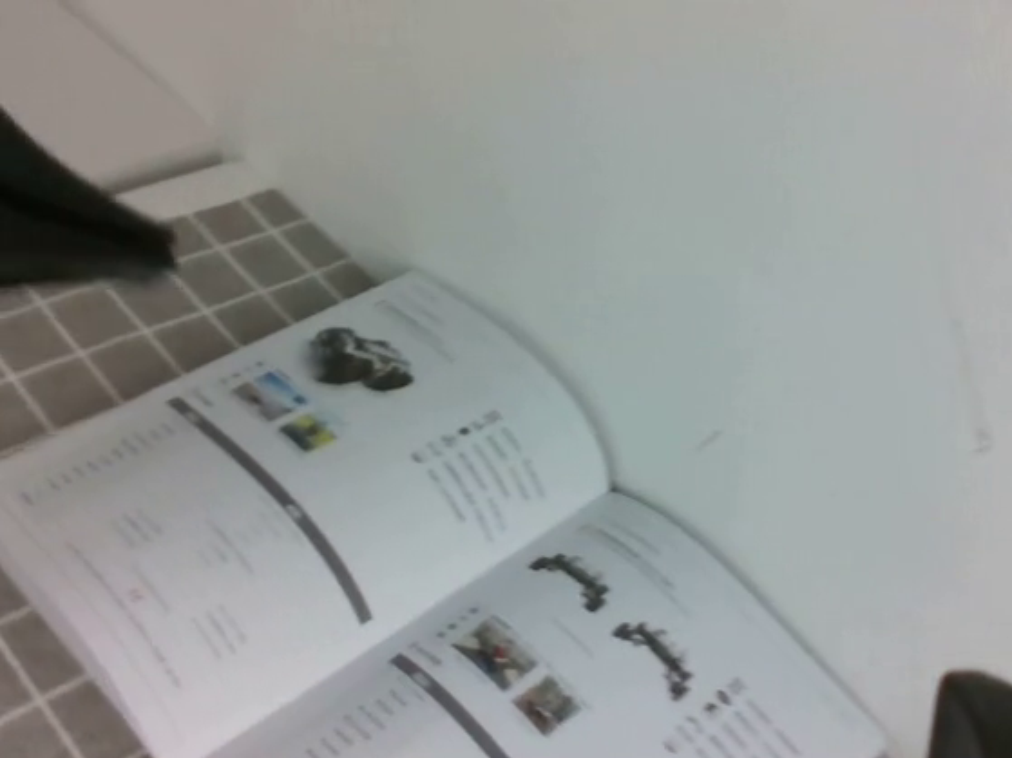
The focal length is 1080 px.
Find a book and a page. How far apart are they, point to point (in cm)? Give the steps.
Book: at (348, 565), depth ≈ 54.7 cm
Page: at (227, 534), depth ≈ 53.8 cm
Gap in the image plane ≈ 6.0 cm
Depth gap = 54.7 − 53.8 = 0.9 cm
Total distance = √(gap in the image plane² + depth gap²) = √(6.0² + 0.9²) = 6.1 cm
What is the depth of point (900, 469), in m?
0.507
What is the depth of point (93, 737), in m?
0.491
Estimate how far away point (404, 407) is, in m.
0.632
